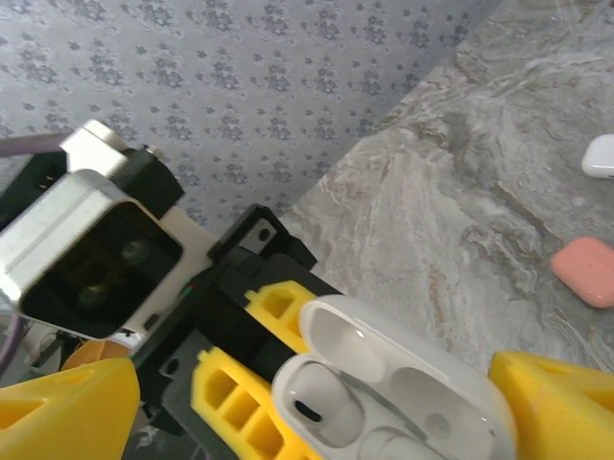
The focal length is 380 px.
Question: What's the z-distance of the pink case near x=582, y=264 from the camera? Measure in cm.
Answer: 30.8

Question: Give me the longest visible dimension of the white earbud near x=318, y=400. Measure in cm.
Answer: 2.4

Question: dist the white earbud near x=318, y=400 to the pink case near x=582, y=264? Measure in cm.
Answer: 30.6

Question: The white earbud near x=318, y=400 — how wide is it in reality? Measure in cm.
Answer: 1.5

